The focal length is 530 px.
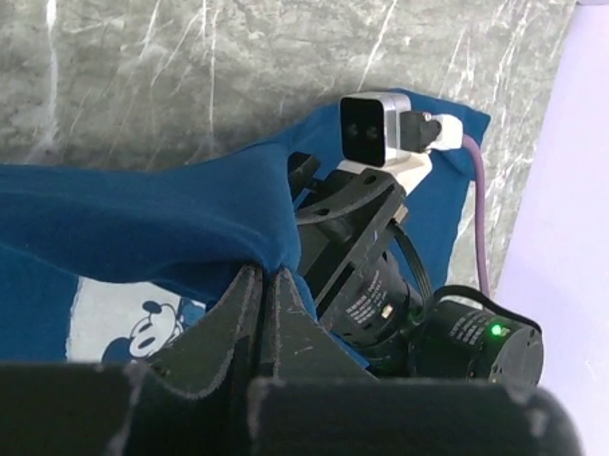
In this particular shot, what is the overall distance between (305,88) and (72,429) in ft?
1.357

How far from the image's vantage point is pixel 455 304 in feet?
1.019

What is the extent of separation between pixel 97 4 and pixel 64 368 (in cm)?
32.1

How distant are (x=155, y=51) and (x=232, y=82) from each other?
2.46 inches

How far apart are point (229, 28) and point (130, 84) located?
8.4 centimetres

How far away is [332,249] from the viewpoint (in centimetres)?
26.4

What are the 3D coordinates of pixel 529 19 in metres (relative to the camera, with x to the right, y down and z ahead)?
(0.267, -0.248, 0.618)

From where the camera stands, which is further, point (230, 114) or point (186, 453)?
point (230, 114)

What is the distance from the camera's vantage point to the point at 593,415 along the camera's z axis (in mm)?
711

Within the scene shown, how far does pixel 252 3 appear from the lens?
14.56 inches

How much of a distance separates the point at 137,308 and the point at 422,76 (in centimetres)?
34.6

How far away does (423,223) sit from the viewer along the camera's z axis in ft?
1.948

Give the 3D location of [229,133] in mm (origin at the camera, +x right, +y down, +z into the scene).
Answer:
(-56, -71, 389)

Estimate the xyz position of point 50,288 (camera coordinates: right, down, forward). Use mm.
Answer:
(-163, 39, 331)

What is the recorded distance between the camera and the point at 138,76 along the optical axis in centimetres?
33.1

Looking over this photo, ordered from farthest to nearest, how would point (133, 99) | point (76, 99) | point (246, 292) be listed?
point (133, 99) → point (76, 99) → point (246, 292)

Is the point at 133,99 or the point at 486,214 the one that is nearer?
the point at 133,99

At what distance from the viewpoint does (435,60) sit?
0.525 meters

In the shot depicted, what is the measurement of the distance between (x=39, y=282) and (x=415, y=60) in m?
0.382

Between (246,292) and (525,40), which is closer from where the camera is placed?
(246,292)

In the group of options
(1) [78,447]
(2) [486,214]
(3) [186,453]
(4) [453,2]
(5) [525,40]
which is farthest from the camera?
(2) [486,214]

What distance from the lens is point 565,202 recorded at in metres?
0.733

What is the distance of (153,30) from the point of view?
329mm
